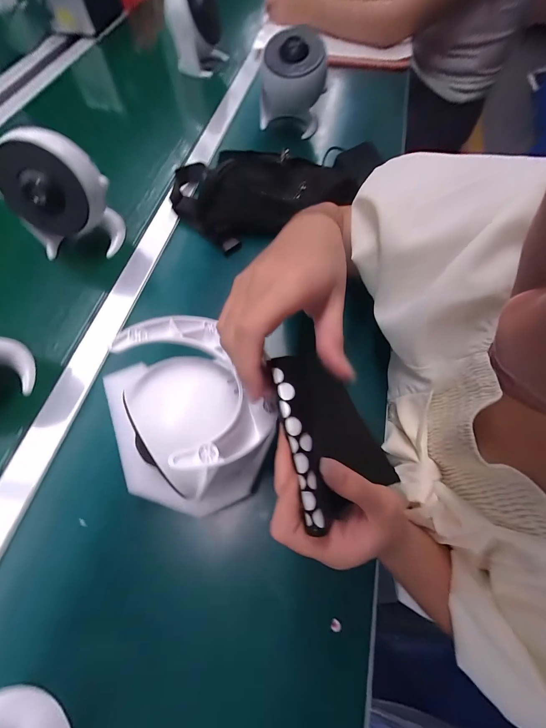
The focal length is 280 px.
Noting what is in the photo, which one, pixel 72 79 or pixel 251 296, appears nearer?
pixel 251 296

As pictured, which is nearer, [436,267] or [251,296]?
[251,296]

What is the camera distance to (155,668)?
26.7cm

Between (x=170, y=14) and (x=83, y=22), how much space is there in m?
0.328

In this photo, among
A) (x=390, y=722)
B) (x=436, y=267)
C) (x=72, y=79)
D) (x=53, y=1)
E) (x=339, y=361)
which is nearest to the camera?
(x=339, y=361)

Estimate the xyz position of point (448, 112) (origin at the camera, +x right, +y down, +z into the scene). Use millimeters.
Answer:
(510, -731, 823)

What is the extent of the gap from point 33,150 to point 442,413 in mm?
521

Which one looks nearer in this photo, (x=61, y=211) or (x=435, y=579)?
(x=435, y=579)

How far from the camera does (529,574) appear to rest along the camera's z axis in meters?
0.187

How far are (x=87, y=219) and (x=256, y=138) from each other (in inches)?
16.40

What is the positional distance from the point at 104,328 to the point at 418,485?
0.562 metres

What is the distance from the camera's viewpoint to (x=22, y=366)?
1.112 ft

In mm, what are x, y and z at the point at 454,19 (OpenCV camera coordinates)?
(439, -834, 684)

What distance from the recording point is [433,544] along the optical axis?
0.831ft

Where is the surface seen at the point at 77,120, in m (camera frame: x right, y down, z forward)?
(-0.654, -0.815, 0.947)

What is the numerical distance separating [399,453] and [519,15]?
3.514 feet

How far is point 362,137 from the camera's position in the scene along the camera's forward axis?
2.441 feet

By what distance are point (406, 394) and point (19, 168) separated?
0.510 metres

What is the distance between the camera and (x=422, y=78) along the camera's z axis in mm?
753

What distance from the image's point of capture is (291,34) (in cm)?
48.6

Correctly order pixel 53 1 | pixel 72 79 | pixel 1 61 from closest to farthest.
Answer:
pixel 53 1 < pixel 72 79 < pixel 1 61

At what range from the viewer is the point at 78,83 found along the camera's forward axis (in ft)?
2.665

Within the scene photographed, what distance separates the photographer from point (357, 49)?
735 millimetres
